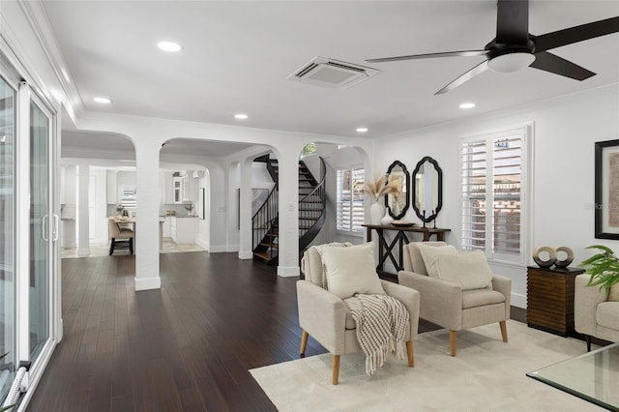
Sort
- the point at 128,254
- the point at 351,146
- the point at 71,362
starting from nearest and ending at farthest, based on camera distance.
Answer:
the point at 71,362
the point at 351,146
the point at 128,254

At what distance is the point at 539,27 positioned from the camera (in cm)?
265

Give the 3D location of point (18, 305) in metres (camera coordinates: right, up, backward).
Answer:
(-1.86, -0.63, -2.49)

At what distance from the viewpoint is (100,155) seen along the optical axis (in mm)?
9133

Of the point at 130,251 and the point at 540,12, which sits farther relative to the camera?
the point at 130,251

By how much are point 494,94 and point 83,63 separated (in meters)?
4.11

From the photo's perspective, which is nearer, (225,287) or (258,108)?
(258,108)

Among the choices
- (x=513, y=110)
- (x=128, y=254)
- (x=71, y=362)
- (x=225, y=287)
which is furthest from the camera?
(x=128, y=254)

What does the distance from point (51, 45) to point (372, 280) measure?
120 inches

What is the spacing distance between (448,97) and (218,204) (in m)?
7.17

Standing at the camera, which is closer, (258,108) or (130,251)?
(258,108)

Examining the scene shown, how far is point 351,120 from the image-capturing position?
563 centimetres

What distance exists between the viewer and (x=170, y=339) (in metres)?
3.67

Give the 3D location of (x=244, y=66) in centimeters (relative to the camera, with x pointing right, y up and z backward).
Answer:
(-57, 123, -342)

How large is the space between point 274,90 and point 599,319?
365 centimetres

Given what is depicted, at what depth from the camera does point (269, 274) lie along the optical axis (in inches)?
277

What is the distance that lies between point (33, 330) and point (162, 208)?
1153cm

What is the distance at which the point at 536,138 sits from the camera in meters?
4.64

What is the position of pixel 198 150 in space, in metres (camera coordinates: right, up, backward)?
(-2.57, 1.29, -9.01)

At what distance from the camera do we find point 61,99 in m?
3.62

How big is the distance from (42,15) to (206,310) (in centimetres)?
331

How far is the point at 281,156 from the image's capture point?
6.55 metres

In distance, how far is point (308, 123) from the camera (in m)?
5.86
